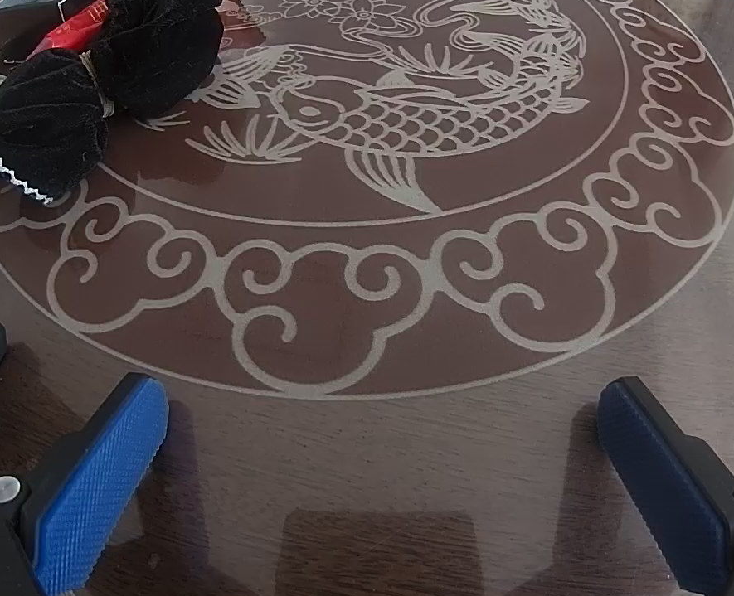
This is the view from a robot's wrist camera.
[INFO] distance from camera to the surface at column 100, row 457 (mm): 81
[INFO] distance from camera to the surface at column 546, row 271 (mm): 134
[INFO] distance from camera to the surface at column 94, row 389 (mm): 119
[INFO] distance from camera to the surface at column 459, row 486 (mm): 108
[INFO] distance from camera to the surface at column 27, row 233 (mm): 144
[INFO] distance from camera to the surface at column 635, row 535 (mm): 99
